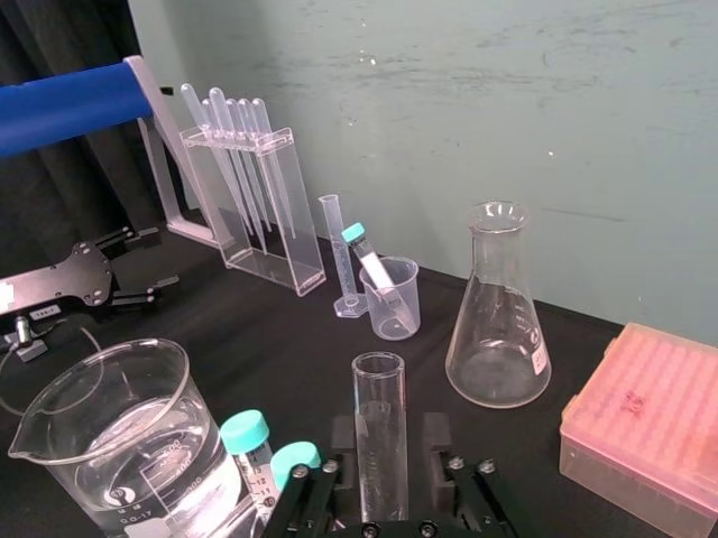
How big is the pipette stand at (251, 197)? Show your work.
True size ≈ 19.2 cm
Edge pixels: (236, 131), (270, 280)
Size in the image = √((270 − 236)² + (280 − 131)²) = 153 px
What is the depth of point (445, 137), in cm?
74.3
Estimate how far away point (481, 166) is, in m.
0.724
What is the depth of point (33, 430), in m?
0.245
